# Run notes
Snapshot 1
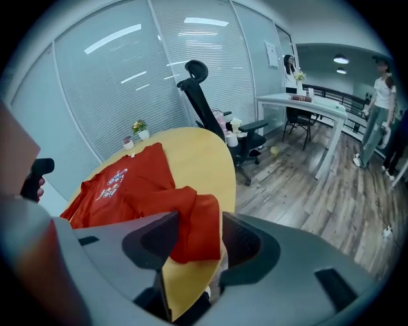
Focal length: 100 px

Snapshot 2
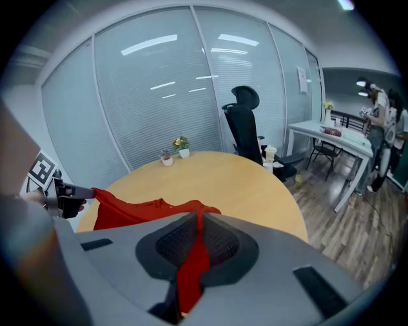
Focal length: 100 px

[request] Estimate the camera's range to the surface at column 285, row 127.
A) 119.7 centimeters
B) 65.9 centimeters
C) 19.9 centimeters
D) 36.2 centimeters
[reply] A
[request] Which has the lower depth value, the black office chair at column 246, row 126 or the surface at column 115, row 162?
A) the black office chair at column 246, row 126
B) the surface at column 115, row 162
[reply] A
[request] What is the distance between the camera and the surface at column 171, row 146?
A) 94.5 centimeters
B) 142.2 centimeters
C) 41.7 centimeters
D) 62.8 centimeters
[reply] A
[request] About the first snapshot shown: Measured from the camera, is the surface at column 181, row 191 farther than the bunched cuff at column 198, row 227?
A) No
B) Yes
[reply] B
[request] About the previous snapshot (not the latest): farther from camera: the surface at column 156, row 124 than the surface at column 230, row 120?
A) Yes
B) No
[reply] B
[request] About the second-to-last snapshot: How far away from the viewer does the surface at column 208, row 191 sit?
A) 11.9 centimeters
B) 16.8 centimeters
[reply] B
